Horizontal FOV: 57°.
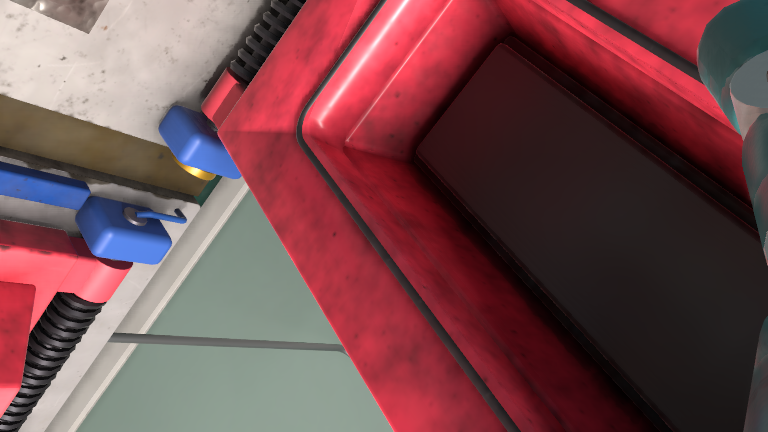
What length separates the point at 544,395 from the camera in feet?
1.17

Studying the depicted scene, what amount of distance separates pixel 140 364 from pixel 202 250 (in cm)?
40.3

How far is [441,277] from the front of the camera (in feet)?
1.36

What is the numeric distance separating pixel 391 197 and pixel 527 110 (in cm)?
10.5

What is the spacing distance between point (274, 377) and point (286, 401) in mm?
72

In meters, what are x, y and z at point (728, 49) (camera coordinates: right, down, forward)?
(0.052, -0.025, 0.108)

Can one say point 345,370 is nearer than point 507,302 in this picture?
No

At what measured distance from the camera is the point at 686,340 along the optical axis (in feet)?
1.17

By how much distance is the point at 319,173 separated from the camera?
0.47 m

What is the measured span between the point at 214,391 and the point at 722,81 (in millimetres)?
1932

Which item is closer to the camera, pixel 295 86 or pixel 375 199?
pixel 375 199

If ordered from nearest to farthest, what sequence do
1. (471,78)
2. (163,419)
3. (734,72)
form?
(734,72) → (471,78) → (163,419)

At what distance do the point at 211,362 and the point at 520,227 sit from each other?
163.8 centimetres

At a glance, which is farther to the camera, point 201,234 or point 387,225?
point 201,234

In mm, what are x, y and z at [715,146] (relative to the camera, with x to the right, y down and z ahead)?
(166, -35, 357)

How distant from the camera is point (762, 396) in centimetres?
6.5

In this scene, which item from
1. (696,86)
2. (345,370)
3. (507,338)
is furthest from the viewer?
(345,370)

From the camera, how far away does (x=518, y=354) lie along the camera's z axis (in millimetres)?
377

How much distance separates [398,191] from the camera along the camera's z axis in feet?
1.61

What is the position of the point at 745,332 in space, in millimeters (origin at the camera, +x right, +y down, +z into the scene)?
(172, 55, 340)

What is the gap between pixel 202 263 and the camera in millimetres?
2025

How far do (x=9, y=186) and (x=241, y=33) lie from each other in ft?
0.71

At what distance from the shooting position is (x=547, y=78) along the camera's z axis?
1.517 ft
